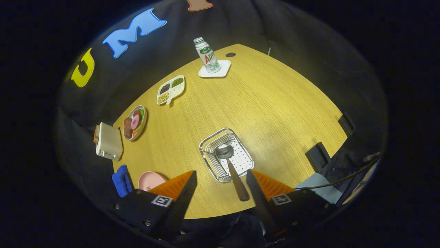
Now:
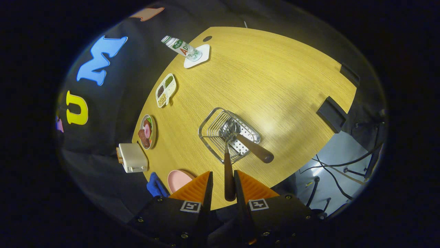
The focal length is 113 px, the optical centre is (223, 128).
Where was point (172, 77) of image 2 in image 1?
[182, 79]
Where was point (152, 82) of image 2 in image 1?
[159, 76]
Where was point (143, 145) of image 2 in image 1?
[125, 134]
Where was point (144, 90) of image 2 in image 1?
[149, 80]
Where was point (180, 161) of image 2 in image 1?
[160, 165]
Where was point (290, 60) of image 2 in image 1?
[299, 103]
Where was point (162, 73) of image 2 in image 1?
[173, 71]
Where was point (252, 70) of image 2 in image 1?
[262, 102]
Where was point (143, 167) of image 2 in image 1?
[115, 156]
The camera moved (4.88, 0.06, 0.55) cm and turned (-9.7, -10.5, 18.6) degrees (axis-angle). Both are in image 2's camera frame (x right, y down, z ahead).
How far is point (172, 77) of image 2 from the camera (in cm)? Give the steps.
Same point in image 1: (182, 79)
Lens distortion: too large to triangulate
Depth: about 46.4 cm
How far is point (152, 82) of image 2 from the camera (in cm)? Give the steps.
Same point in image 1: (159, 76)
Lens distortion: too large to triangulate
Depth: about 57.0 cm
